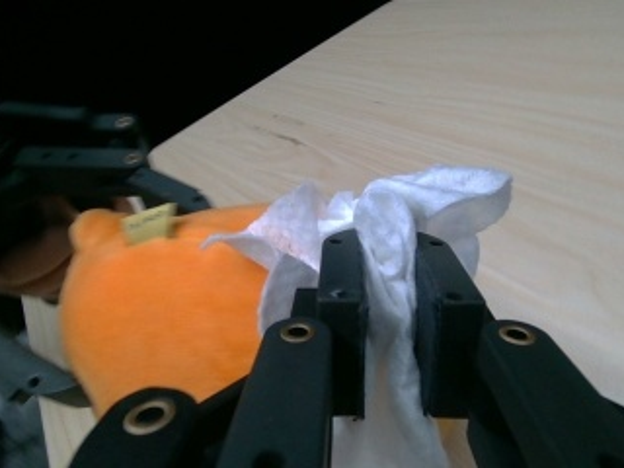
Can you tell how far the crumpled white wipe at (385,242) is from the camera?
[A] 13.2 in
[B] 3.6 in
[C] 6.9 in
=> [B] 3.6 in
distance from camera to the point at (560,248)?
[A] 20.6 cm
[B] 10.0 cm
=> [A] 20.6 cm
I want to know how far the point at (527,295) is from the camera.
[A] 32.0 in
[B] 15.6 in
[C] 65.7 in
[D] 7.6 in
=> [D] 7.6 in
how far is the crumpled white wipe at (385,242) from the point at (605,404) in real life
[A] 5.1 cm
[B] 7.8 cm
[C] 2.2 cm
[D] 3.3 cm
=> [A] 5.1 cm
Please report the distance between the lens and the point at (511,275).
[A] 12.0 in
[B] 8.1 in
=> [B] 8.1 in
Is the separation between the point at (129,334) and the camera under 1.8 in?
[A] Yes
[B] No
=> [B] No
